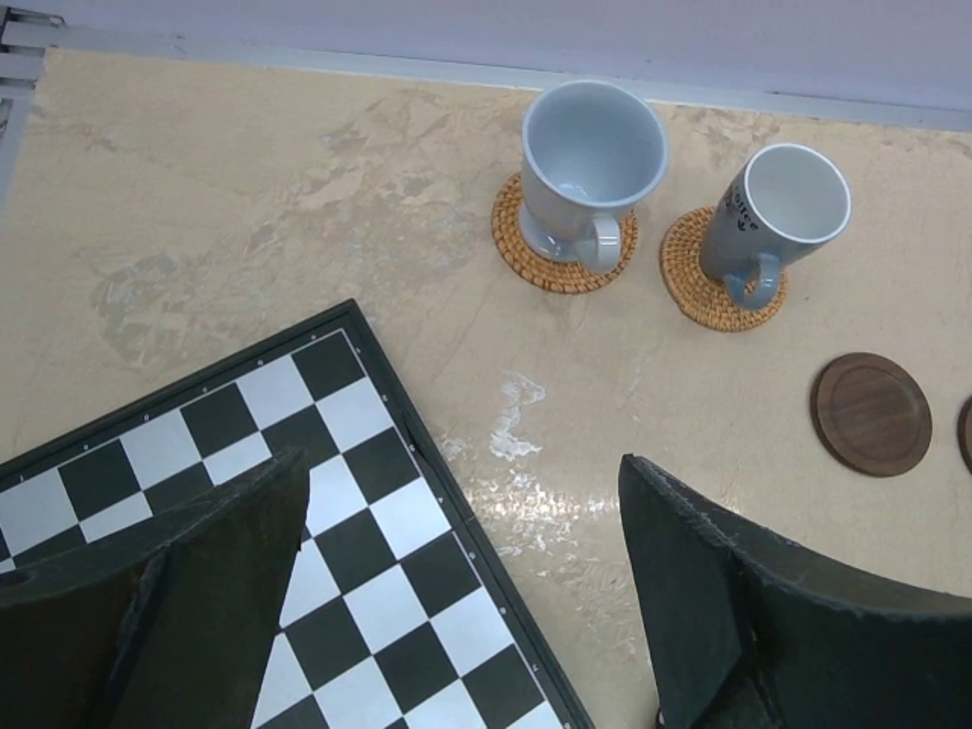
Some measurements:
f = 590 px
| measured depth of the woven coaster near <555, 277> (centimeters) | 41.9 |
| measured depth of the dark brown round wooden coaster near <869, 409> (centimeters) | 41.7 |
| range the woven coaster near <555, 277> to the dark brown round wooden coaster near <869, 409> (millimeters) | 242 |
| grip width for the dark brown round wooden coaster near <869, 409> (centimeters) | 9.1 |
